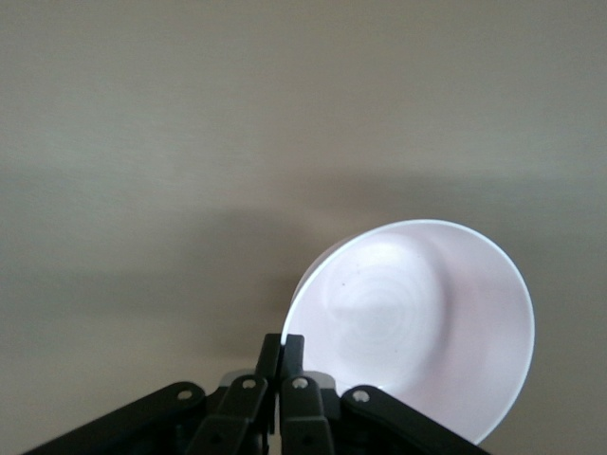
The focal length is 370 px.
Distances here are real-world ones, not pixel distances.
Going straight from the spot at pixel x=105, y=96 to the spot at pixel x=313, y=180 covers 15.9 centimeters.
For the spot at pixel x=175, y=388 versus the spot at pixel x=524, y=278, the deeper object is the spot at pixel x=524, y=278.
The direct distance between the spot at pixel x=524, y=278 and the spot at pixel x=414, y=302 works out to 15.6 centimeters.
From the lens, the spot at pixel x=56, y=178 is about 26.3 centimeters away.
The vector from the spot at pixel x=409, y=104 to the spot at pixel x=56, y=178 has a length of 26.3 centimeters.
